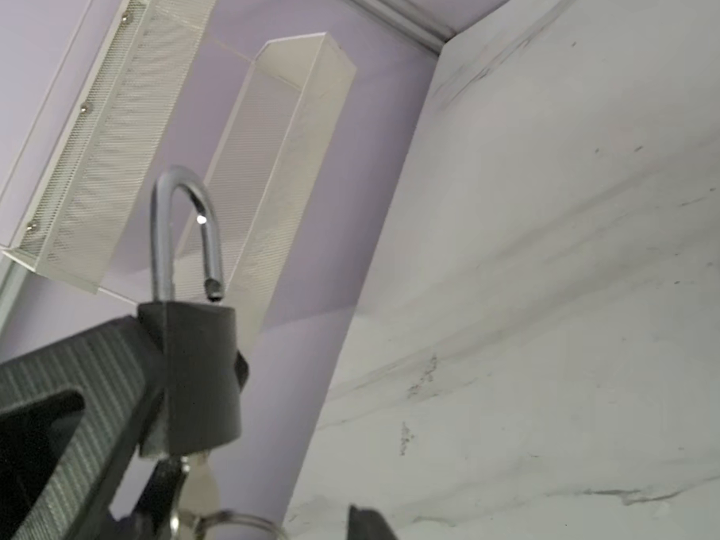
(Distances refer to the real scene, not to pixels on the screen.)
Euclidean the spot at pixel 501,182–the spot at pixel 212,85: 35.3 centimetres.
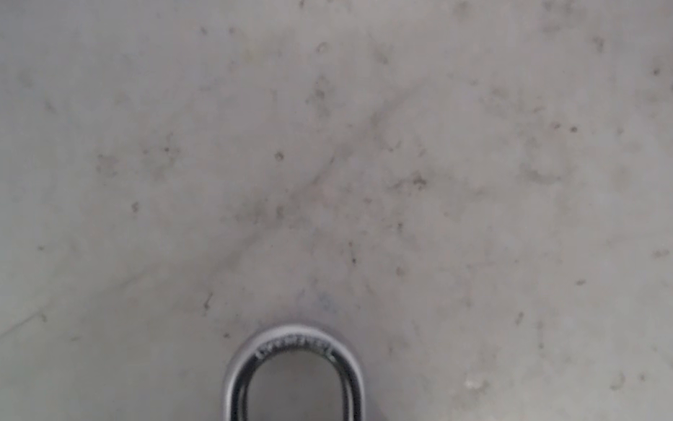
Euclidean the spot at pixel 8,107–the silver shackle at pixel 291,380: 7.1 centimetres.
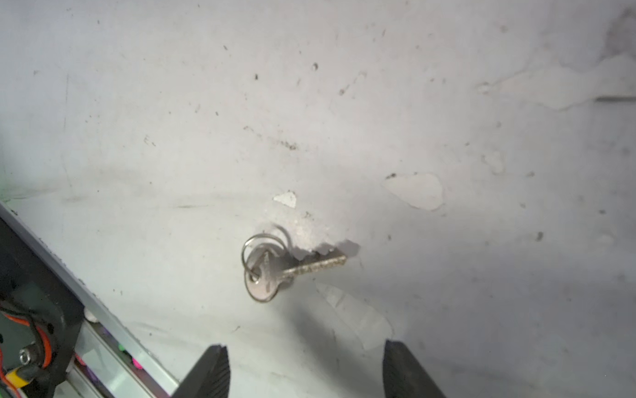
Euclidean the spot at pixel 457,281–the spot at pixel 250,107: 9.1 centimetres.
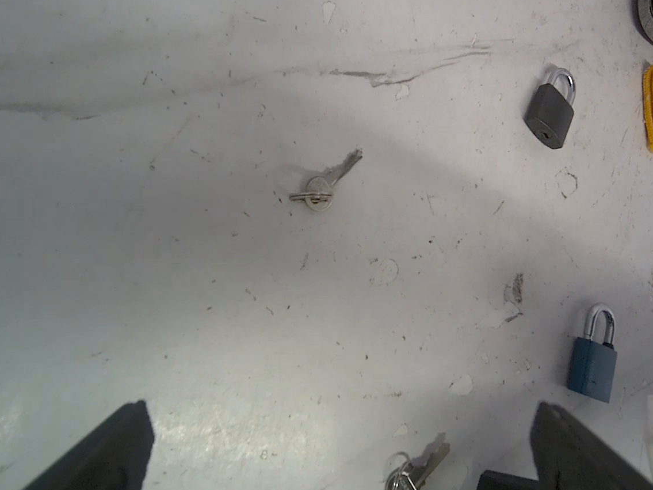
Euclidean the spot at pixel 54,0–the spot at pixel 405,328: 20.7 centimetres.
